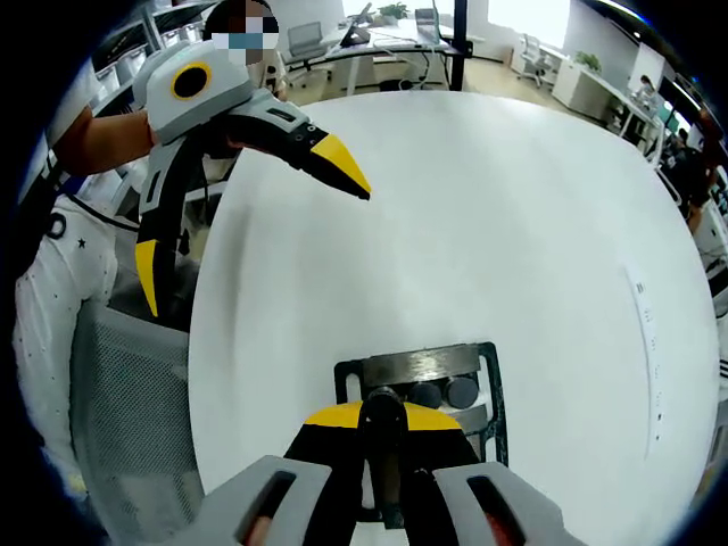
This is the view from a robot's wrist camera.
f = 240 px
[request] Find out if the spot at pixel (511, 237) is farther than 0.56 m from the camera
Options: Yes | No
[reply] No
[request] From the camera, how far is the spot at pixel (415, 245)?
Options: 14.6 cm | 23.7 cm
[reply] 23.7 cm
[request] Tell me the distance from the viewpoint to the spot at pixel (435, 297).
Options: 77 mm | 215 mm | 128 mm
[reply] 215 mm
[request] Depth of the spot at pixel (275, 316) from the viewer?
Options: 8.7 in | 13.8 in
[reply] 8.7 in
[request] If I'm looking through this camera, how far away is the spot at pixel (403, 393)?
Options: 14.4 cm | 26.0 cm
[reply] 14.4 cm
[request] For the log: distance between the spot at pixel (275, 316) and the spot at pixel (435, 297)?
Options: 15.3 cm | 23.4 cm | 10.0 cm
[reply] 15.3 cm
